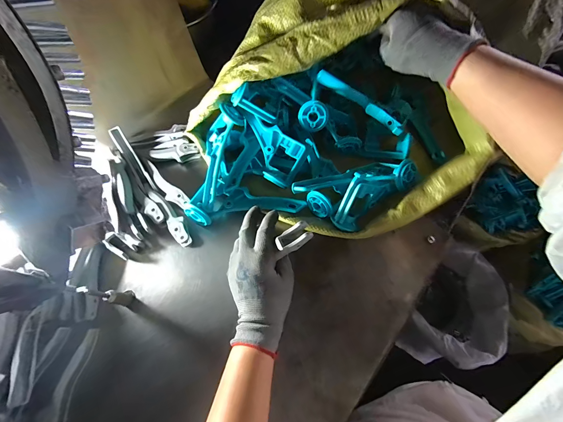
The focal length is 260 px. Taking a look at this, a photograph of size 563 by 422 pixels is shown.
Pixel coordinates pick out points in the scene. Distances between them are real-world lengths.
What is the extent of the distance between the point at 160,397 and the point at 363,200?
1.240ft

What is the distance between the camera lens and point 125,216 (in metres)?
0.383

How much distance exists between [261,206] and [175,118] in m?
0.271

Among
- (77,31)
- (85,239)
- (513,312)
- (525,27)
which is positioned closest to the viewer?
(85,239)

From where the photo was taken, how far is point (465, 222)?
0.629 meters

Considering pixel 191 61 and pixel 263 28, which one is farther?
pixel 191 61

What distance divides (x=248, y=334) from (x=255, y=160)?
0.259 m

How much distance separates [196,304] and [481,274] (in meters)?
0.643

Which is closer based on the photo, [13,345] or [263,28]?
[13,345]

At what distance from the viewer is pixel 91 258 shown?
14.47 inches

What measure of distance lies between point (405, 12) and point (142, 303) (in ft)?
1.666

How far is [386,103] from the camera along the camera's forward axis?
18.37 inches

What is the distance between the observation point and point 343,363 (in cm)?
33.2

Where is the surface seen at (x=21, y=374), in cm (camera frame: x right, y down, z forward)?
(-29.1, 18.3, 29.2)

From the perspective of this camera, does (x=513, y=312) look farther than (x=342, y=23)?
Yes

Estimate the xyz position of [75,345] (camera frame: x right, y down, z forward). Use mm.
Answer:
(-254, 166, 321)

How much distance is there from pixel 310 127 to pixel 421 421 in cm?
41.5

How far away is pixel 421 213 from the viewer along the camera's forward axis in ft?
1.132

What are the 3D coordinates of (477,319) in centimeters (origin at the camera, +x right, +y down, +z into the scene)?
(45.8, 25.4, 60.7)

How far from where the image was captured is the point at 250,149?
42.2 centimetres

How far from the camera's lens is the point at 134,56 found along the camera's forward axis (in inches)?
16.32

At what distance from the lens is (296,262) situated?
36.8 cm

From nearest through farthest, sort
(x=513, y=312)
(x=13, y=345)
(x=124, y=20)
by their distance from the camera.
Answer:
1. (x=13, y=345)
2. (x=124, y=20)
3. (x=513, y=312)
